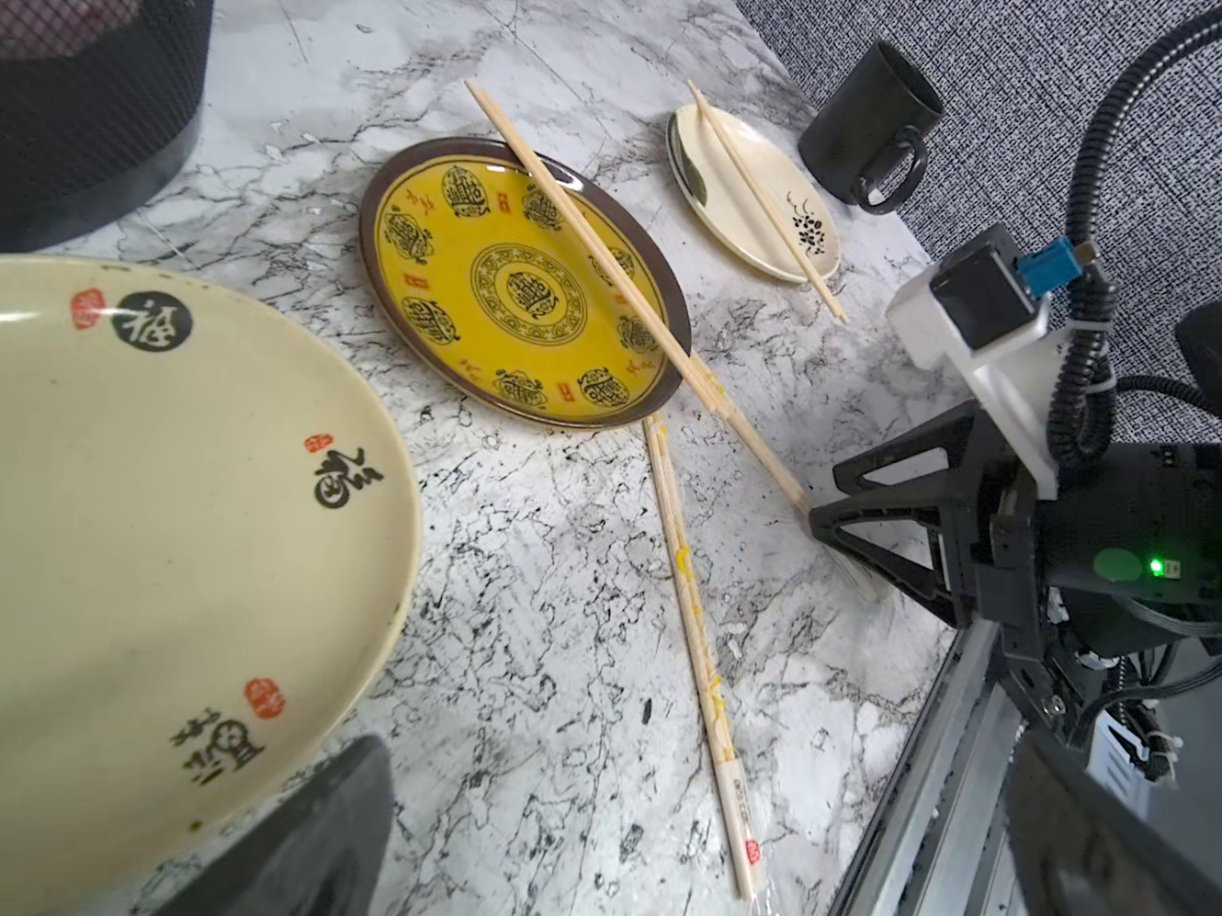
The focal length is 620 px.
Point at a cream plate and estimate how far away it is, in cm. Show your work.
Location: (107, 513)
Edge pixels: (102, 263), (102, 885)
Size in the image = 885 - 263 = 622 px
Actual size ≈ 14.4 cm
Depth = focal length * actual size / size in the image = 620 * 14.4 / 622 = 14.4 cm
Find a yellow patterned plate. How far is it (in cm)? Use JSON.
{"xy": [498, 299], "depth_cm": 26.4}
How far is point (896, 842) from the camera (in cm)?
24.8
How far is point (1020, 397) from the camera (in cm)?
22.5
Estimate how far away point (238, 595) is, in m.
0.165
